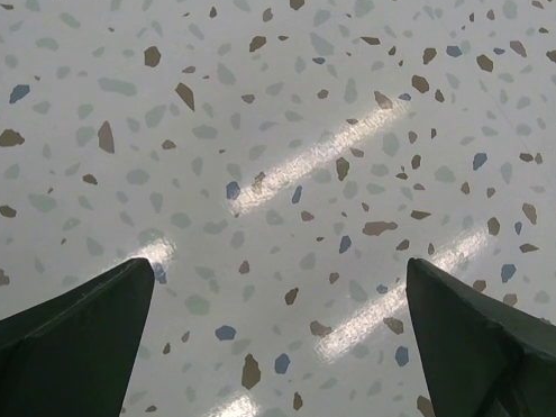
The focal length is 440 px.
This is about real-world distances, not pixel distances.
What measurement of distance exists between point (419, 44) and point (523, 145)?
0.447ft

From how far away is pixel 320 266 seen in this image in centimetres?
36.5

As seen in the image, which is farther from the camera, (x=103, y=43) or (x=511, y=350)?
(x=103, y=43)

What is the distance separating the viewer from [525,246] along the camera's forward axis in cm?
38.2

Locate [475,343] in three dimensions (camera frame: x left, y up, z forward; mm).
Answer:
(-42, -28, 91)

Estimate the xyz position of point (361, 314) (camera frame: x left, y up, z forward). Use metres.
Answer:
(-0.069, -0.087, 0.363)

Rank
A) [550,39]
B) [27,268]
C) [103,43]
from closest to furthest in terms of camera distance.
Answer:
[27,268]
[103,43]
[550,39]

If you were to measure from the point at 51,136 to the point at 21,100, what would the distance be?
3.9cm

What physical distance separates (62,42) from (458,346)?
390 mm

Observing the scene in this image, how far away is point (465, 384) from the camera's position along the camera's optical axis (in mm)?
97

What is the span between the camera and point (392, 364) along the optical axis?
0.360 metres

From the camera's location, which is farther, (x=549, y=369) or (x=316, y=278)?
(x=316, y=278)

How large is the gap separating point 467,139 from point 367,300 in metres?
0.173

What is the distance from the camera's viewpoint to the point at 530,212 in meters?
0.386

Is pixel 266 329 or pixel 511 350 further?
pixel 266 329

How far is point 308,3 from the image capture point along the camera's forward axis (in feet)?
1.292

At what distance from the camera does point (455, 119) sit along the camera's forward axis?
1.284ft

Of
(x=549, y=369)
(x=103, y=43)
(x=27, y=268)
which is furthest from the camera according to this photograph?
(x=103, y=43)

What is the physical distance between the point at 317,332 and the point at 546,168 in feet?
0.858

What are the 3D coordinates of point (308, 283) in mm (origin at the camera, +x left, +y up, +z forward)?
(-25, -62, 362)

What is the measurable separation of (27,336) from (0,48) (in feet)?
1.210

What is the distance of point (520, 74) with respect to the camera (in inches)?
15.87

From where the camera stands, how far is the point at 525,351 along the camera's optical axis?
0.073 m
